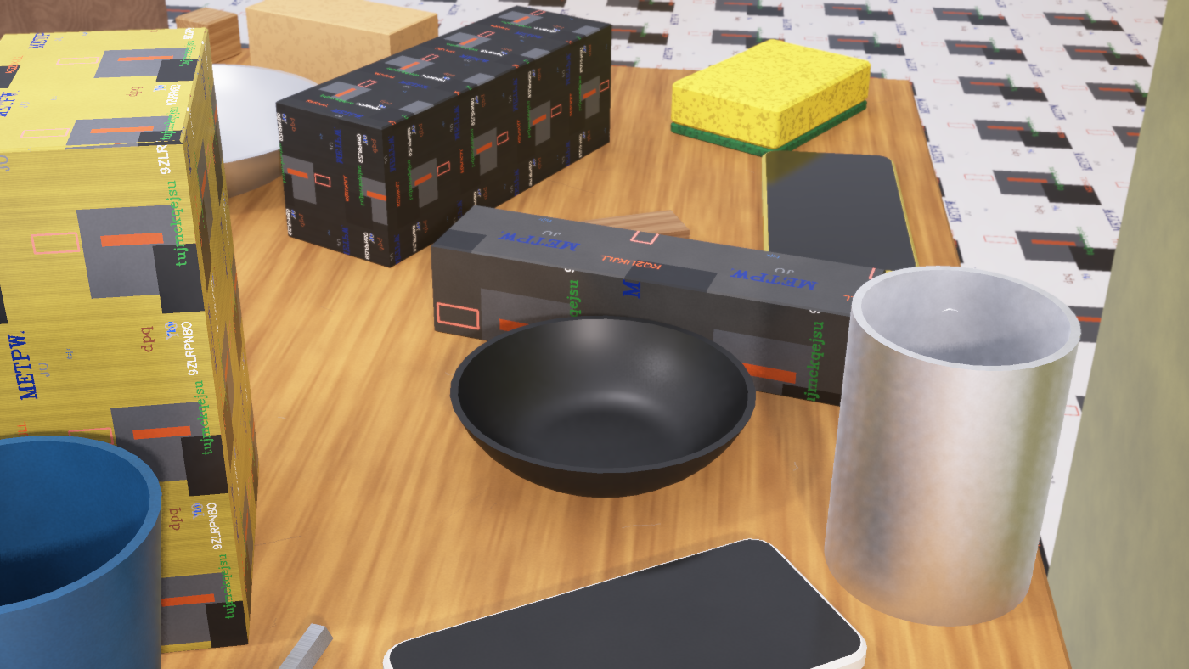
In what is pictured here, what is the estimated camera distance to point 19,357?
39.8 cm

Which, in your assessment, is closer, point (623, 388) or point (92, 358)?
point (92, 358)

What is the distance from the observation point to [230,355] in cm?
46.5

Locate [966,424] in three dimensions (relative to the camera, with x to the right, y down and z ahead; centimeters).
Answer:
(11.3, 2.7, 43.5)

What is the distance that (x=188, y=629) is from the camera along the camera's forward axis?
17.77 inches

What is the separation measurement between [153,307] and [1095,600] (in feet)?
2.63

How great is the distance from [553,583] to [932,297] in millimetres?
162

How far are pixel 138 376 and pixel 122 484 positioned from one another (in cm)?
3.2

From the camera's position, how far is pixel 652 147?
2.776 feet

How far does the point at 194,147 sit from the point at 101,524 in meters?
0.11

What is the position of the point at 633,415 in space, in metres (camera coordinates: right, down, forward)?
(0.015, 0.033, 0.576)

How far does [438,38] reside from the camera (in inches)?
30.94

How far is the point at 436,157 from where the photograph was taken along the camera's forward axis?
70.6 centimetres

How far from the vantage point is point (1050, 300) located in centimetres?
46.7

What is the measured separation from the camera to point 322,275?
2.270 feet

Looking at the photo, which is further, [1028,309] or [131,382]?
[1028,309]

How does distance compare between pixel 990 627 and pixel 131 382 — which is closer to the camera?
pixel 131 382
